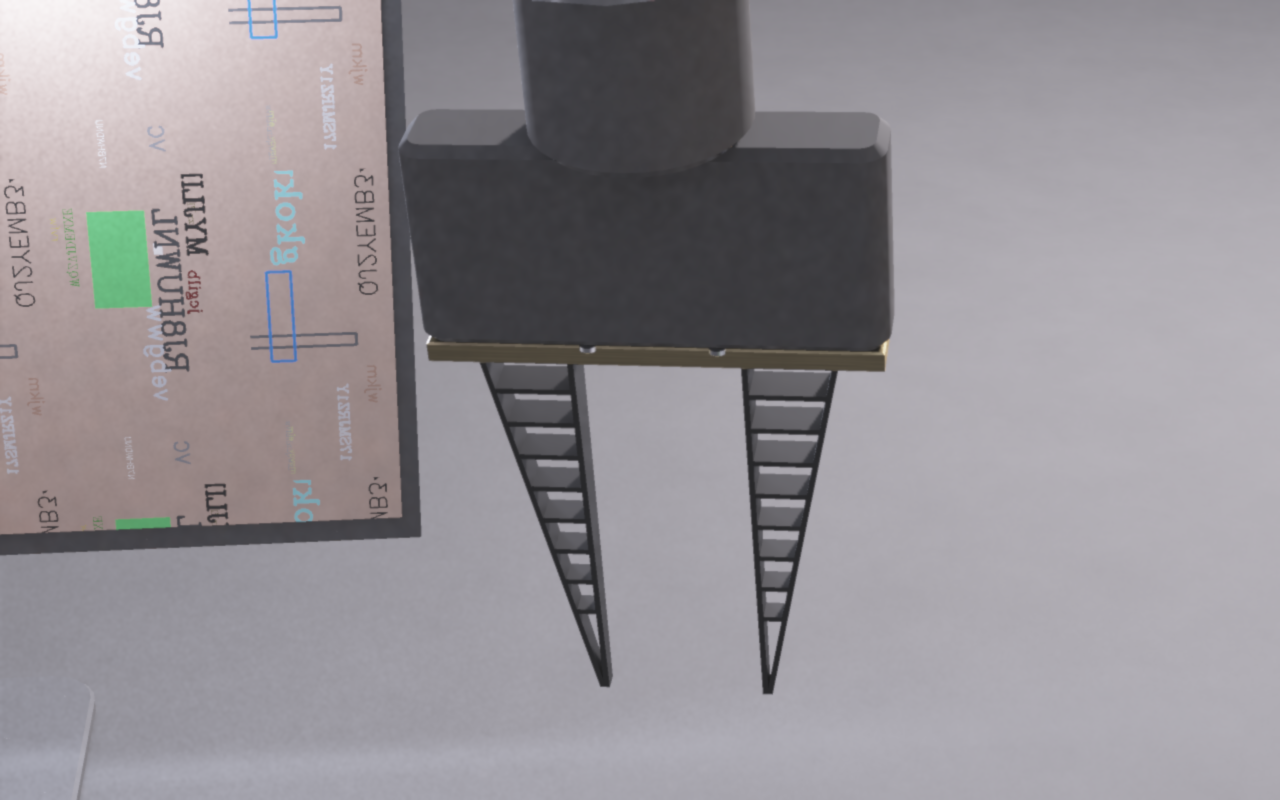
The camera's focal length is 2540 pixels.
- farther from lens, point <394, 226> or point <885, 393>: Point <885, 393>.
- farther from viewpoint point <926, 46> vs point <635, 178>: Point <926, 46>.
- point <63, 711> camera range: 4.2 feet.
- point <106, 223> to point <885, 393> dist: 2.2 feet.
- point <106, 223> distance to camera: 3.7 feet.
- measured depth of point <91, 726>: 4.2 feet.
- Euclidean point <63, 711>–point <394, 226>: 1.1 feet.
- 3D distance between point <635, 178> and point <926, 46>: 5.9 feet.
